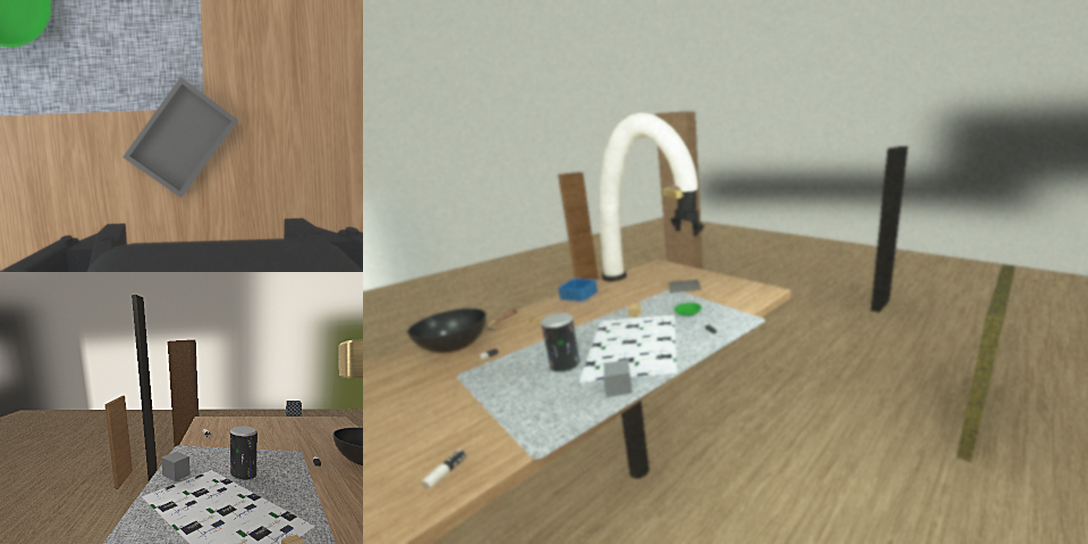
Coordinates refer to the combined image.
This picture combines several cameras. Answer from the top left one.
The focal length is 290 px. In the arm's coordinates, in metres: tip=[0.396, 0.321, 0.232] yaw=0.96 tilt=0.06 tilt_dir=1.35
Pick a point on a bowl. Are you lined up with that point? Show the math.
Bowl: at (22, 21)
Where the gripper would land: (182, 162)
Error right in the image ≈ -0.158 m
Error up in the image ≈ 0.153 m
Image right, in the arm's axes = (cos(yaw), sin(yaw)) = (cos(0.96), sin(0.96)) = (0.574, 0.819)
Image up, in the arm's axes = (-sin(yaw), cos(yaw)) = (-0.819, 0.574)
Move = error right × image right + error up × image up = -0.158 × (0.574, 0.819) + 0.153 × (-0.819, 0.574) = (-0.216, -0.042) m
New position = tip + move = (0.396, 0.321) + (-0.216, -0.042) = (0.180, 0.279) m
Distance to move = √((-0.216)² + (-0.042)²) = 0.220 m
Lined up (within 0.02 m)? 0.220 ≥ 0.02, so no
